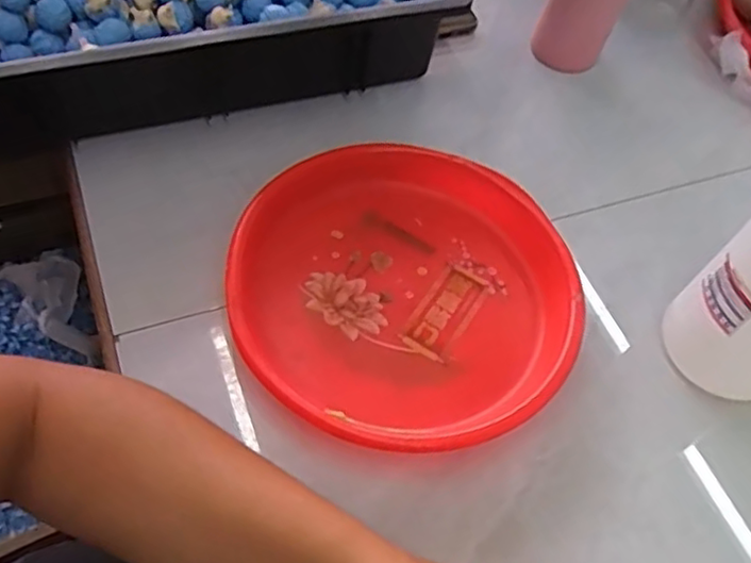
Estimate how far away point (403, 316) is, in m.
0.477
